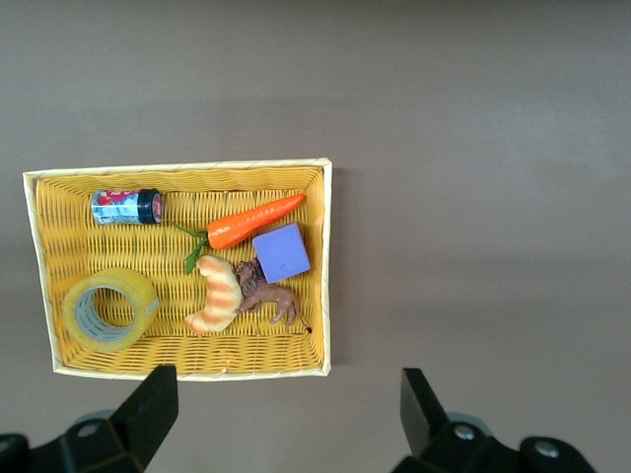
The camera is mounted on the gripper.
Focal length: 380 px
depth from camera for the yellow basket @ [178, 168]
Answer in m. 0.459 m.
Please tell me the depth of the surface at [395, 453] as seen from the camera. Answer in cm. 60.1 cm.
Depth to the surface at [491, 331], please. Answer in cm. 57.2 cm.
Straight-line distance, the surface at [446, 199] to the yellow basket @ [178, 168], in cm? 36.3 cm.
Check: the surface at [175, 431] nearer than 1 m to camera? Yes.
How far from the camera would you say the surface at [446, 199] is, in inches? 21.5 in.
